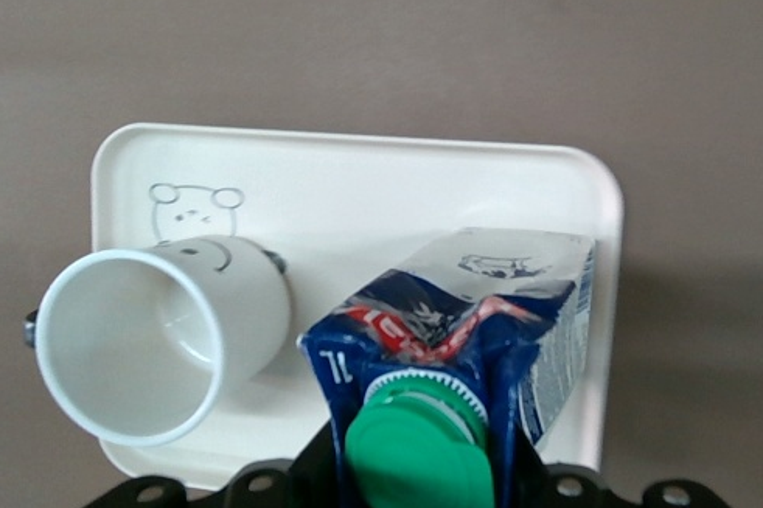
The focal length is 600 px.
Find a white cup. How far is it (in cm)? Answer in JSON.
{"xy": [153, 331], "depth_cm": 34.5}
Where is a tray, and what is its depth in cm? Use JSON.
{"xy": [344, 207], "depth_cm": 34.6}
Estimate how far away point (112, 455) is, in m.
0.383
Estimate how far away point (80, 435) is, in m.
0.386
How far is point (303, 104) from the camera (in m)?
0.345
